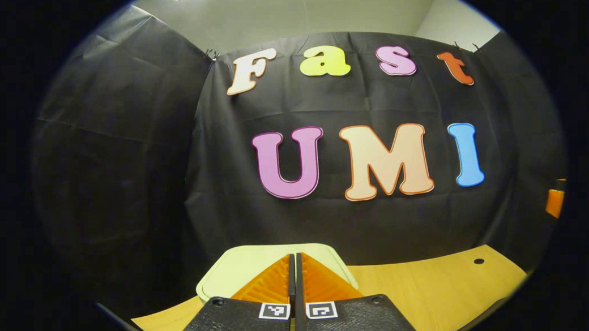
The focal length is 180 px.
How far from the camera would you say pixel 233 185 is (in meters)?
0.787

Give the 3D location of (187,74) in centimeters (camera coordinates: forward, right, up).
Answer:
(69.2, -54.5, 53.4)

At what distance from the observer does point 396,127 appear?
581mm

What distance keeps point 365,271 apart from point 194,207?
0.813 metres

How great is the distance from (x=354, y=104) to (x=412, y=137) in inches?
10.30

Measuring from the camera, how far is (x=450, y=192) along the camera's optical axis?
49.0 cm

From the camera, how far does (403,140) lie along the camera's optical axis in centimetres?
56.5

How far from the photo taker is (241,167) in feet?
2.539

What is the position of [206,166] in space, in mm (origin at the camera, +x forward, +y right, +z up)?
(813, -428, -3)

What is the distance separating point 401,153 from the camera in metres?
0.564

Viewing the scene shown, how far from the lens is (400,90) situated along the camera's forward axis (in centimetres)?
59.0

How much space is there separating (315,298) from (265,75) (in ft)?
2.978

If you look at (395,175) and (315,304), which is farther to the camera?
(395,175)

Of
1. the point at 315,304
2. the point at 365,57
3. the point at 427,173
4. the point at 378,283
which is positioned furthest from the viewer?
the point at 365,57

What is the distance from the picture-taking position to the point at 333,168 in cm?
64.1

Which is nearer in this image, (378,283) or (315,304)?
(315,304)

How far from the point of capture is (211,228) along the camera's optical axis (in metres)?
0.766

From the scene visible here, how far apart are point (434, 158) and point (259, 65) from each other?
918 millimetres

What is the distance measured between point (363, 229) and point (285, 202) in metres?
0.332

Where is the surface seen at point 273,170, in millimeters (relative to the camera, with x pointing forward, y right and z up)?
(720, -85, -23)

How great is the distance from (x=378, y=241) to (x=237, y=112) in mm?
874

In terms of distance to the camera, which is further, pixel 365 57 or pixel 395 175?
pixel 365 57

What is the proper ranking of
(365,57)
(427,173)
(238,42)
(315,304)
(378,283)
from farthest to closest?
(238,42) → (365,57) → (427,173) → (378,283) → (315,304)
